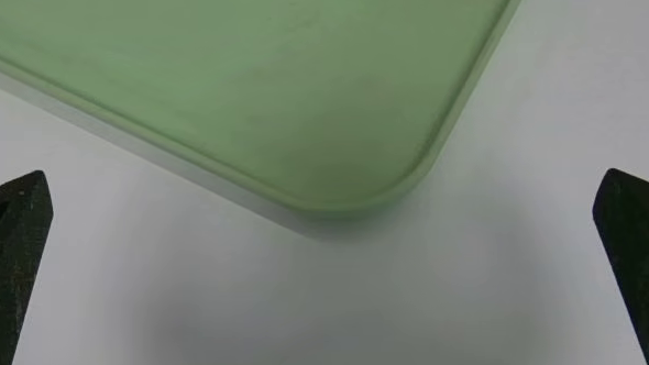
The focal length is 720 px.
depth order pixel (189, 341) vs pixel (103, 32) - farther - Pixel (103, 32)
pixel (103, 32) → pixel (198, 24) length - 4 centimetres
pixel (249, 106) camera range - 25 centimetres
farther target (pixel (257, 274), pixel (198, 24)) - Pixel (198, 24)
